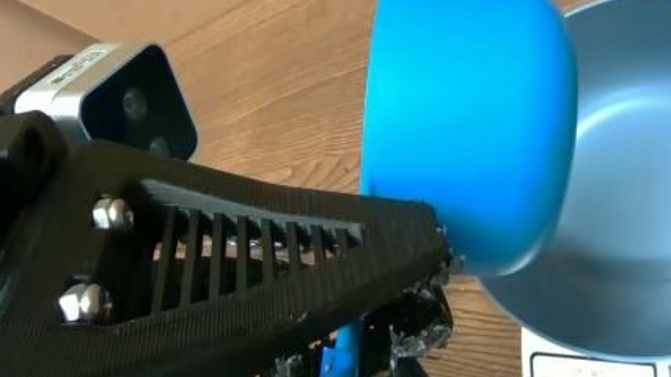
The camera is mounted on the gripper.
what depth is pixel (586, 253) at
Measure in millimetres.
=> 278 millimetres
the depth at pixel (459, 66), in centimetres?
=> 10.5 centimetres
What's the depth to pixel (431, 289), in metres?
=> 0.108 metres
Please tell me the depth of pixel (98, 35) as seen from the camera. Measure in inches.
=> 31.3 inches
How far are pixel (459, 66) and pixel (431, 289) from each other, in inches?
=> 1.9 inches
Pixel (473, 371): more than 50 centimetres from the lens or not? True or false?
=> false
